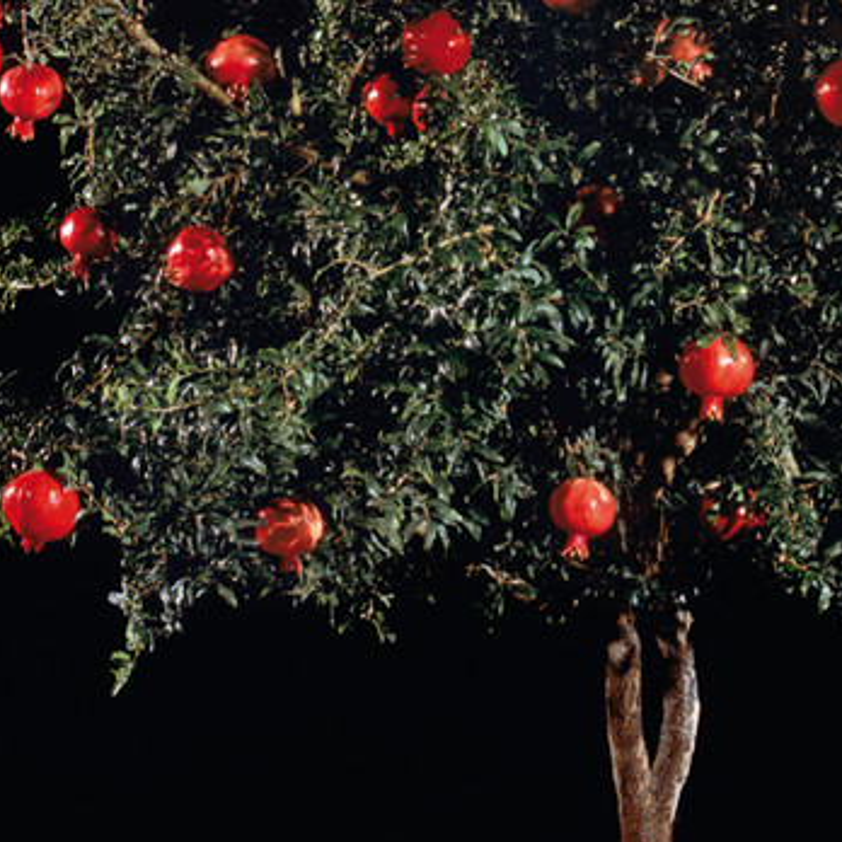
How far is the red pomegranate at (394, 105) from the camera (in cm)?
428.9
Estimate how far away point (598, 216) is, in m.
4.29
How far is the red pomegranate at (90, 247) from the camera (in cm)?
450.8
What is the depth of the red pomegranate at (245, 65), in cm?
430.5
